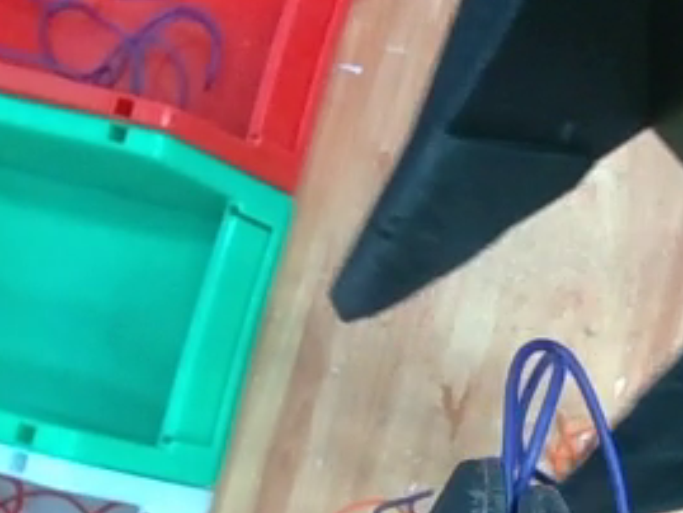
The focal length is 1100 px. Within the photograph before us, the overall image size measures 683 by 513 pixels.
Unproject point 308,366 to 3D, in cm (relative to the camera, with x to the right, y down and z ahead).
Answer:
(-1.3, 4.7, 47.1)

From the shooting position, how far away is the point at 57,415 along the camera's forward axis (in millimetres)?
475

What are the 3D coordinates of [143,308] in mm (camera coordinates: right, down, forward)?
(-82, 23, 483)

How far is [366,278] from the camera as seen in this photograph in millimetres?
215

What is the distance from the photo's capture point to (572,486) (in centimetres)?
17.6

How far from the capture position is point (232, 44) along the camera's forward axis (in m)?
0.504

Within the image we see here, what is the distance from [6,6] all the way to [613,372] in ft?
1.020

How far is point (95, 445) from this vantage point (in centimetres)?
40.0

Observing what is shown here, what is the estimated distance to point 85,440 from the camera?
0.398m

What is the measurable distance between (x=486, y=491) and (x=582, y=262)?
0.348 meters

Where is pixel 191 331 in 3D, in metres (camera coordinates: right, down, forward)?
(-0.056, 0.030, 0.435)

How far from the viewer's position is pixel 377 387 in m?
0.465

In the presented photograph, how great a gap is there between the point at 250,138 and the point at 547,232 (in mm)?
130

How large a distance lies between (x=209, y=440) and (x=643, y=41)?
0.894 ft

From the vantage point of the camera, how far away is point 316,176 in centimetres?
48.9

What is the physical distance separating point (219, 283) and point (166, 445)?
6.5 cm

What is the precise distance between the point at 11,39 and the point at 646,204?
287mm

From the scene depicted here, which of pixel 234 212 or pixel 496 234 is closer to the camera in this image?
pixel 496 234

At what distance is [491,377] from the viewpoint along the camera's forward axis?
1.507ft
